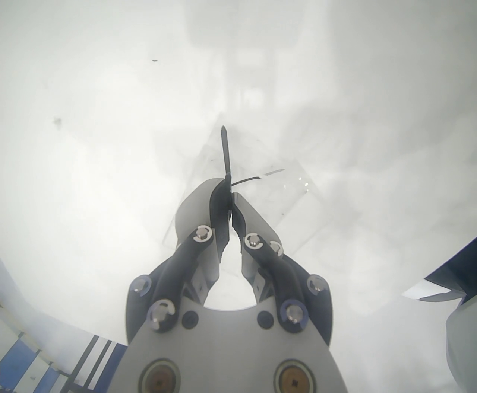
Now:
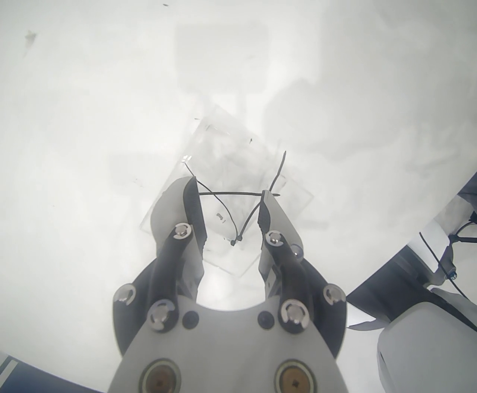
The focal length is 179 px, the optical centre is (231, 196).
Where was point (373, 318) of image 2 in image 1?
[448, 290]
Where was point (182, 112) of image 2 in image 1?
[199, 157]
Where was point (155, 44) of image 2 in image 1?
[158, 101]
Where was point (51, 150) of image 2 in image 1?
[106, 205]
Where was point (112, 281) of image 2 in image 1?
hidden
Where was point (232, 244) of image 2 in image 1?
hidden
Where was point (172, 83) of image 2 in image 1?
[184, 133]
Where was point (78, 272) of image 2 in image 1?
hidden
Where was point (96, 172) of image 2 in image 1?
[144, 216]
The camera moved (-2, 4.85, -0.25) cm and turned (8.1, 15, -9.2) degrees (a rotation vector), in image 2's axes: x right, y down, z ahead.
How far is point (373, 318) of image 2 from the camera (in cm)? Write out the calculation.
Match in image 1: (448, 290)
Lens distortion: too large to triangulate
Depth ≈ 74.2 cm
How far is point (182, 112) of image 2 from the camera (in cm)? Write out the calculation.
Match in image 1: (199, 157)
Lens distortion: small
Corrected for the turn = (199, 157) rotated by (-8.1, -15, 9.2) degrees = (154, 172)
Disparity in y = 172 − 112 = 60 px
Pixels from centre = 172 − 196 = -24 px
Depth = (focal length × move down − pixels from centre × move ahead) ÷ disparity = (179 × 4.85 − (-24) × (-0.25)) ÷ 60 = (868.15 − 6) ÷ 60 = 862.15 ÷ 60 = 14.4 cm
